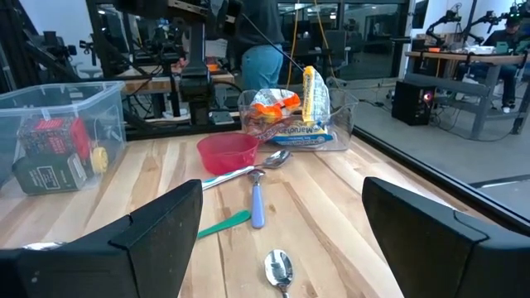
How far does the handle @ 258,214 sit to either side of the jaws?
=> The left/right displacement of the handle @ 258,214 relative to the tool tip is 0.8in to the left.
Distance the end effector must still advance to come level with the silver spoon @ 278,267?
=> Only counting the approach direction, the silver spoon @ 278,267 is forward of the fingertip plane by 4.9in.
How far ahead of the fingertips is the handle @ 258,214, measured along the gripper's pointing direction?
=> Along where the gripper points, the separation between its tips and the handle @ 258,214 is 8.8in.
